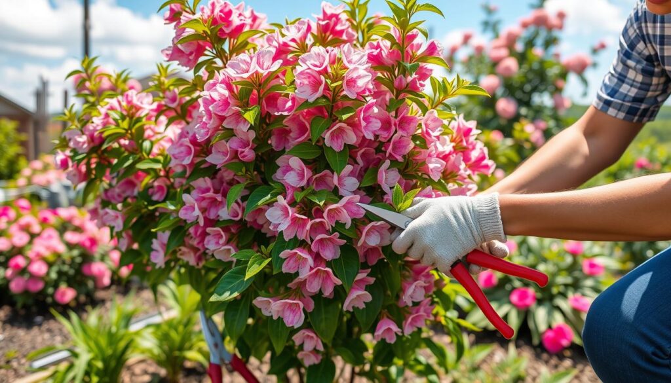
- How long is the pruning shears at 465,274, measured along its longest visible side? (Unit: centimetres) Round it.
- About 23 cm.
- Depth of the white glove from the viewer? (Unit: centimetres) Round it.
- About 82 cm.
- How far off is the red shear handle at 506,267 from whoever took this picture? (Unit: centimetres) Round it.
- About 83 cm.
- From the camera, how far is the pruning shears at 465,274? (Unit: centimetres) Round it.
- About 83 cm.
